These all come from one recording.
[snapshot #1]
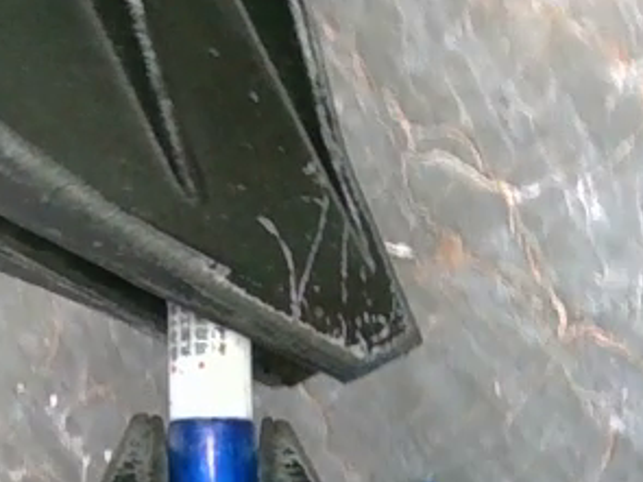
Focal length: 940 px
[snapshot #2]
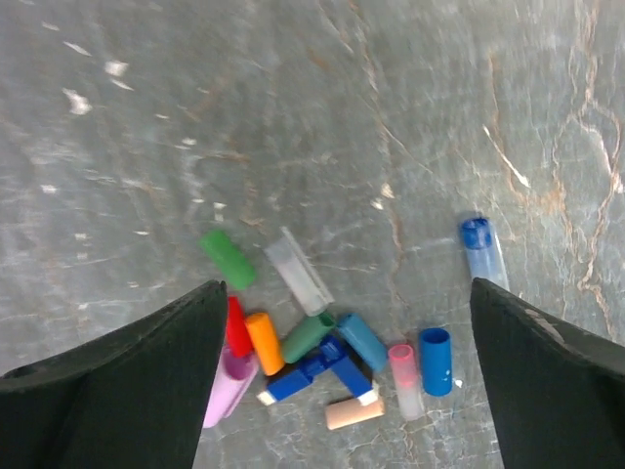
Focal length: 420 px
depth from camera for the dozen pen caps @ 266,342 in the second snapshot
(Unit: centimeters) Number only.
21.6

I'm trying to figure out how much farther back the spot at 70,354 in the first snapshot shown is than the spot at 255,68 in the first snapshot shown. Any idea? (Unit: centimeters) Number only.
22.4

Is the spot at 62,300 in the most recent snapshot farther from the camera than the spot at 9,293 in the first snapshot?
no

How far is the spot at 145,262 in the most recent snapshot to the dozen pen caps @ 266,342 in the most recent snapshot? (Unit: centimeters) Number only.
7.2

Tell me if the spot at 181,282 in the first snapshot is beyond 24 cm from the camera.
no

